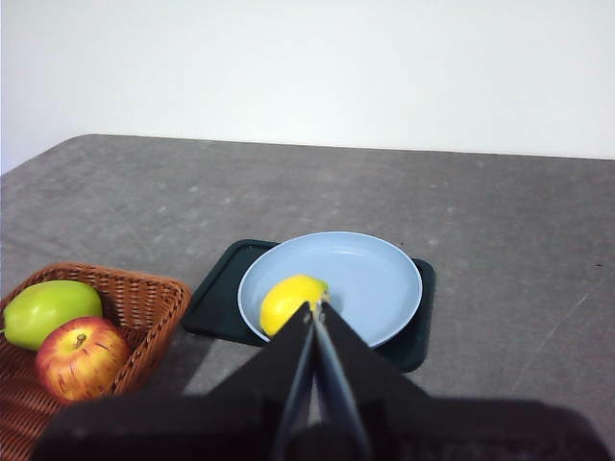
the surface at 370,72 z-depth: 740 mm.
plate (x, y): 375,279
